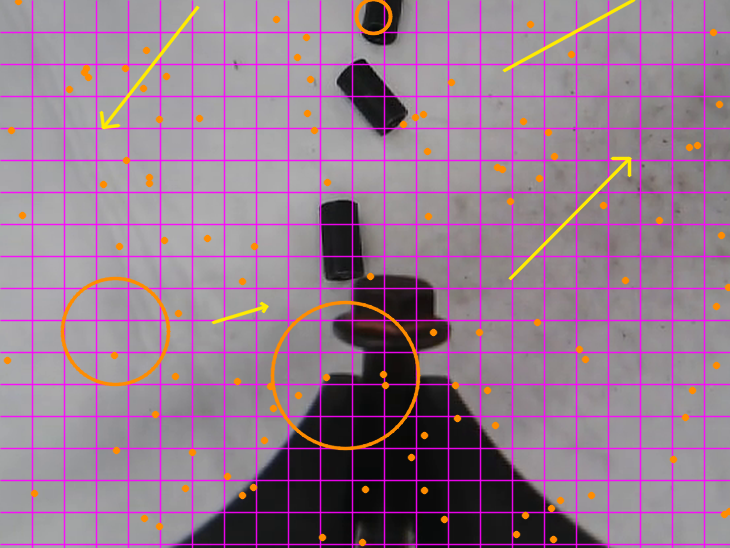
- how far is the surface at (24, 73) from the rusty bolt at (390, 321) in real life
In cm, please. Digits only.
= 26
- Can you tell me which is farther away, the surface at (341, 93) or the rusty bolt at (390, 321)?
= surface at (341, 93)
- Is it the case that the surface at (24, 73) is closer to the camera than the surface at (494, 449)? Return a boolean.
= False
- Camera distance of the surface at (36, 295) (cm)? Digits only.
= 28
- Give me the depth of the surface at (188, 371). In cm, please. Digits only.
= 28
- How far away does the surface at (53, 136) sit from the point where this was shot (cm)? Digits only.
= 29
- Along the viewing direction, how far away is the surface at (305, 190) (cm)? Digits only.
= 31
